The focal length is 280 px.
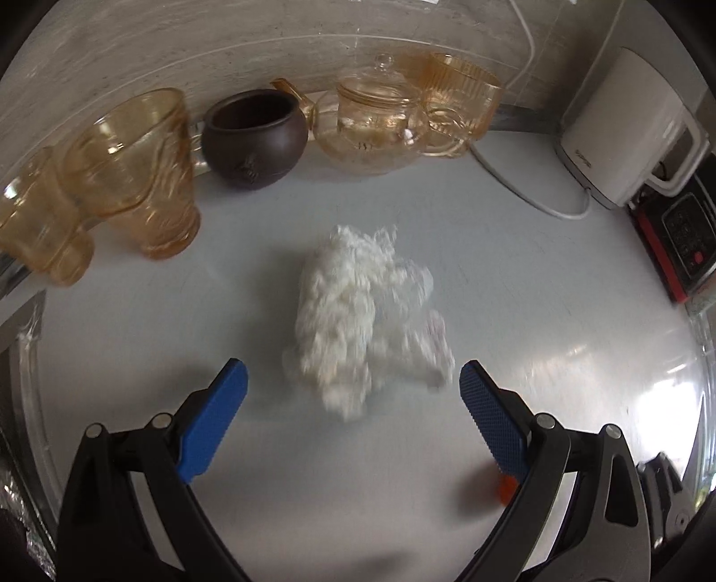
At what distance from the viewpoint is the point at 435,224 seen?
185mm

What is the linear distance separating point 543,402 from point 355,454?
4.90 inches

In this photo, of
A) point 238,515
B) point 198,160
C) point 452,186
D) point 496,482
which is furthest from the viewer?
point 452,186

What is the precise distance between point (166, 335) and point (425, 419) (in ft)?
0.487

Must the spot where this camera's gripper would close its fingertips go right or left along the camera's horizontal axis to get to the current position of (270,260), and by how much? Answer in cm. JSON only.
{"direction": "left", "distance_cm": 4.8}

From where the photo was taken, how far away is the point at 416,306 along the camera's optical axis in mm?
136

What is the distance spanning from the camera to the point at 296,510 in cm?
10.0

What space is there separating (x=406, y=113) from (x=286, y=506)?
0.245 metres

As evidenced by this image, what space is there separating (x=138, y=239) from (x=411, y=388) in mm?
183

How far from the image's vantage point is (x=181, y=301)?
0.452ft

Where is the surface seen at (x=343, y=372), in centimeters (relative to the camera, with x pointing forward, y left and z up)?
(10.6, 0.4, -3.2)

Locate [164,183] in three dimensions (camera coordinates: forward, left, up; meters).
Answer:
(0.109, 0.097, 0.056)

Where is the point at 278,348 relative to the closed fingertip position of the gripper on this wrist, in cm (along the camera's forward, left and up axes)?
(0.5, 3.8, 0.6)

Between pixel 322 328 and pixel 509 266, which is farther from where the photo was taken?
pixel 509 266

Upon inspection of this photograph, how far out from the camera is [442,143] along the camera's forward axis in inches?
8.33

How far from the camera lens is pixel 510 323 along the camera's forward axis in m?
0.159

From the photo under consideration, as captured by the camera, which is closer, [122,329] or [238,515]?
[238,515]

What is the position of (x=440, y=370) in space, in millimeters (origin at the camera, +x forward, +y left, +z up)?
(116, -39, -35)

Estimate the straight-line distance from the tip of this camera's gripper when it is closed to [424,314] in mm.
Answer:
43

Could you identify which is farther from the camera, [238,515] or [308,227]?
[308,227]

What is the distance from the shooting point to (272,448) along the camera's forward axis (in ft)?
0.372

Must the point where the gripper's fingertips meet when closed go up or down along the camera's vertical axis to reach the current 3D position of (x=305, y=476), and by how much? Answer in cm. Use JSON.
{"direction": "down", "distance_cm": 5.3}

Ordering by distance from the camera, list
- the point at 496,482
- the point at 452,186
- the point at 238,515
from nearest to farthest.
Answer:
1. the point at 238,515
2. the point at 496,482
3. the point at 452,186

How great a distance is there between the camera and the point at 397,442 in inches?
4.80

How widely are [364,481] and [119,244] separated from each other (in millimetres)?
221

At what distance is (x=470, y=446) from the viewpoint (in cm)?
12.3

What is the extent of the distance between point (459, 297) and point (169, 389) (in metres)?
0.176
